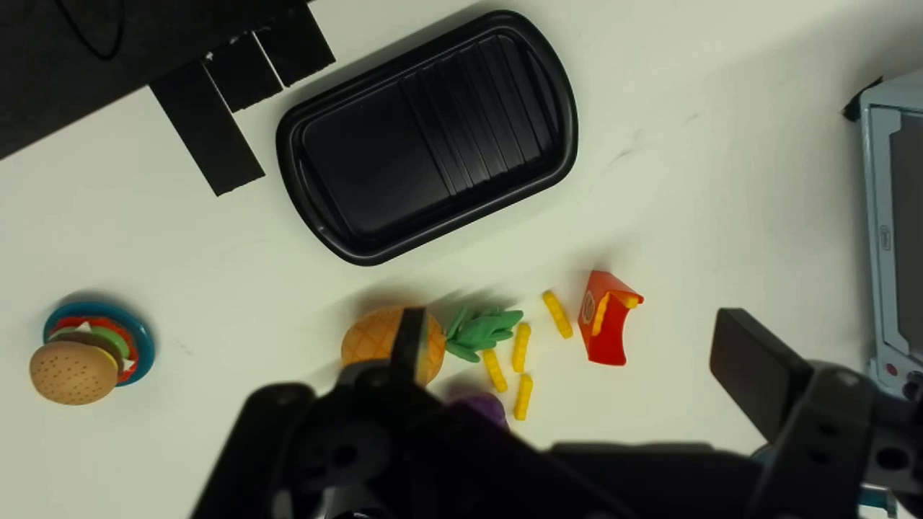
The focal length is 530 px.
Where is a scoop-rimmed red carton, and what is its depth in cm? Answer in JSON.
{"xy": [612, 327], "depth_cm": 50.7}
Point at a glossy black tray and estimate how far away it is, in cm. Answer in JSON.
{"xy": [375, 169], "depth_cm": 47.9}
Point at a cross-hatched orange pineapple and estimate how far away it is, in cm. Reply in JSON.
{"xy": [373, 338], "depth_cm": 47.9}
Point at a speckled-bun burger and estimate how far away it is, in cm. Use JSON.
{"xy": [74, 373], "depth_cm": 47.3}
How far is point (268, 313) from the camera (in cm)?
53.3
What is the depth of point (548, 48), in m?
0.447
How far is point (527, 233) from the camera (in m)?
0.520
